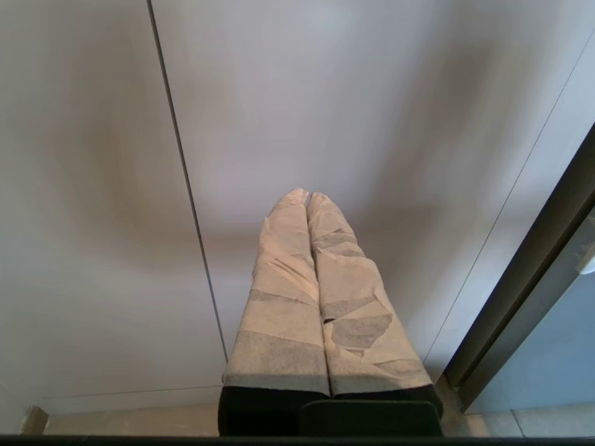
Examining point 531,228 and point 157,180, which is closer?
point 157,180

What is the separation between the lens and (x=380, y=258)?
0.685 metres

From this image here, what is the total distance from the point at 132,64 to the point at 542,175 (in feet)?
1.834

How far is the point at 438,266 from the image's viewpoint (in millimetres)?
722

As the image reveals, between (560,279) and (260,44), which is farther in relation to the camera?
(560,279)

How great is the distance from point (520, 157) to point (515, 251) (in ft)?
0.714

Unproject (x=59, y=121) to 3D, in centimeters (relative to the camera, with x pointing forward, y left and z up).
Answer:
(44.0, 27.0, 11.6)

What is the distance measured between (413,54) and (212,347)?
26.76 inches

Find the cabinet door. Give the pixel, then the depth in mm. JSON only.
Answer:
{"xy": [370, 123], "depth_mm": 494}

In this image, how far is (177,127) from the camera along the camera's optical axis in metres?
0.466

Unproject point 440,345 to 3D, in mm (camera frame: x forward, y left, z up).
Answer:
(948, -329, -284)

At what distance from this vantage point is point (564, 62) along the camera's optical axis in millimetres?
471

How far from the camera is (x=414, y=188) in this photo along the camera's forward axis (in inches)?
22.80

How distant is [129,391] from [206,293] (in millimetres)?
468

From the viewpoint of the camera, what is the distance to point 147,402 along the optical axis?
1.018 metres

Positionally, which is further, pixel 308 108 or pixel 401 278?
pixel 401 278

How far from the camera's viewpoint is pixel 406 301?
31.21 inches

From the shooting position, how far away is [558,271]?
686 mm
